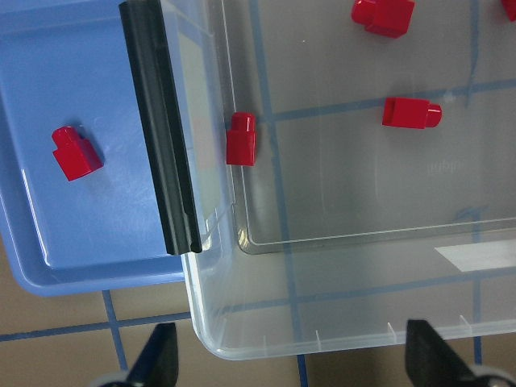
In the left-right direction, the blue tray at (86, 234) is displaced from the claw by 228 mm left.
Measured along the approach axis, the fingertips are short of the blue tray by 296 mm.
